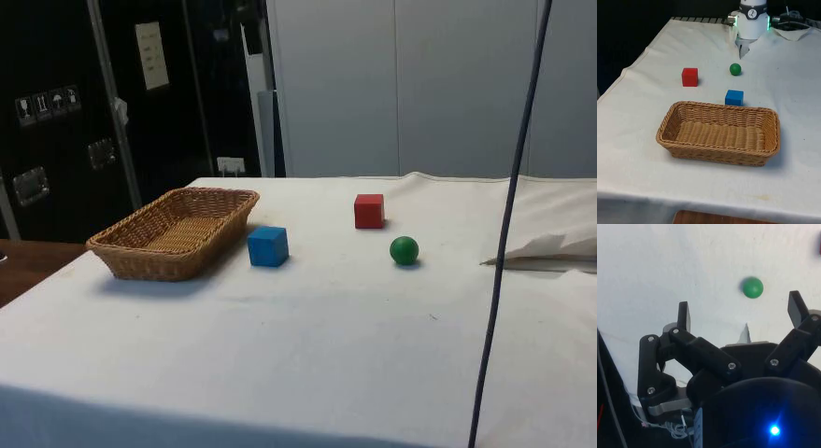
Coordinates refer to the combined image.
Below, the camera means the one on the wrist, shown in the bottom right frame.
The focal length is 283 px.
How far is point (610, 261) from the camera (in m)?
0.582
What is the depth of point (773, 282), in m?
0.615
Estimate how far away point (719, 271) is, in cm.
59.6
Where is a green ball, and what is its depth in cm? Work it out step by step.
Pixel: (752, 287)
Endpoints: (742, 287), (763, 287)
Size in the image = 763 - 742 = 21 px
True size ~ 4.2 cm
Distance from the camera = focal length * true size / size in the image = 283 * 4.2 / 21 = 56.6 cm
